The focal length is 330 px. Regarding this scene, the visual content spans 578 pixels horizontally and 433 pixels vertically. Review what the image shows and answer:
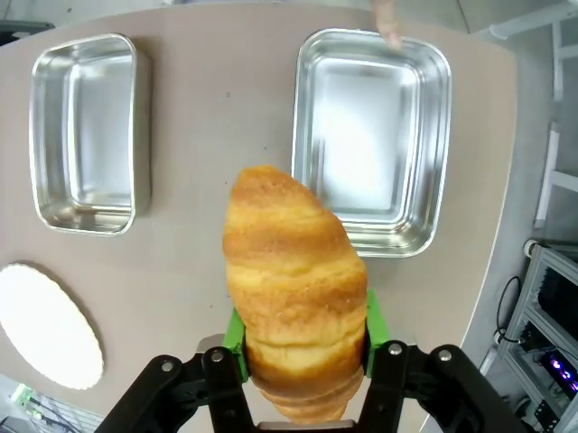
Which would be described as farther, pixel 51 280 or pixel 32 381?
pixel 32 381

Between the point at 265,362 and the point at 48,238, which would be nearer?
the point at 265,362

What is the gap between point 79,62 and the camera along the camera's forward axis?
26.2cm

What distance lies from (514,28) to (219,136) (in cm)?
77.9

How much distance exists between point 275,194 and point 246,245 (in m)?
0.02

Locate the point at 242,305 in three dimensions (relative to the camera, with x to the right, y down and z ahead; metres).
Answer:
(-0.017, 0.030, 0.116)

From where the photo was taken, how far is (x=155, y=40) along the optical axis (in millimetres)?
268

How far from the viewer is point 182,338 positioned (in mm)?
371

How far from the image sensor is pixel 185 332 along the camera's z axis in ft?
1.21

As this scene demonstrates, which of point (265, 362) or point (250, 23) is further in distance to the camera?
point (250, 23)

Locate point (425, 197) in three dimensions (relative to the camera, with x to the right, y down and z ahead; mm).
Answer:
(125, -24, 280)

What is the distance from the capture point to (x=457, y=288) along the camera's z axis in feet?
1.13

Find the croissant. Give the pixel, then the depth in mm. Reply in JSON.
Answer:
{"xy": [296, 288], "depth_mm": 110}

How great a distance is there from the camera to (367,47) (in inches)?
9.61

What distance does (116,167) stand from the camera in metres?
0.31

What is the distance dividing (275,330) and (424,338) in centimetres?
32.8

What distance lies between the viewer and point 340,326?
0.11 metres

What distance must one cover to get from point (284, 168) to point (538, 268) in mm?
1376
